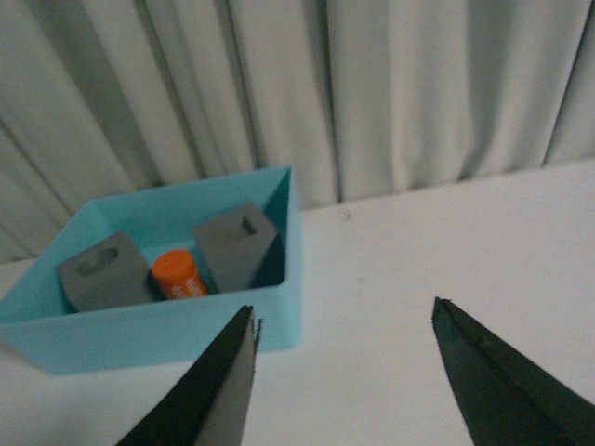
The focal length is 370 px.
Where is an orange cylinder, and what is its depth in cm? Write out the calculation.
Position in the image: (174, 269)
Endpoints: (160, 285), (197, 268)
Apparent span = sqrt((197 - 160)^2 + (285 - 268)^2) = 41 px
Actual span ≈ 4.5 cm
Distance = focal length * actual span / apparent span = 370 * 4.5 / 41 = 40.6 cm
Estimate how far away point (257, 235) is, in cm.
43.6
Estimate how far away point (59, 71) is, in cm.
46.3
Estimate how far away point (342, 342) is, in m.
0.400
